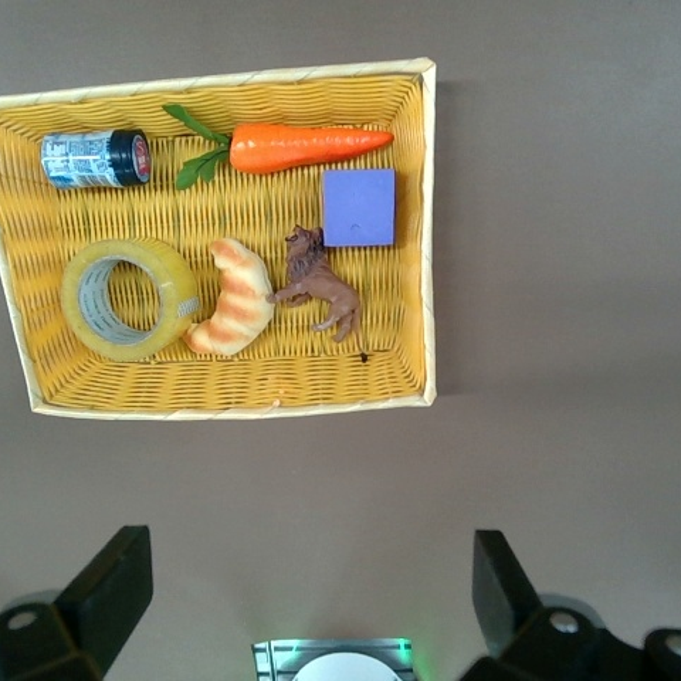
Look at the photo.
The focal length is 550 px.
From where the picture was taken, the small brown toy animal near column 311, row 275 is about 505 millimeters away.
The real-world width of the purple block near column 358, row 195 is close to 59 millimeters.
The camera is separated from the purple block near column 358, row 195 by 459 millimeters.
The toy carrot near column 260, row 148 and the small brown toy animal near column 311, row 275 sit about 119 millimeters from each other.
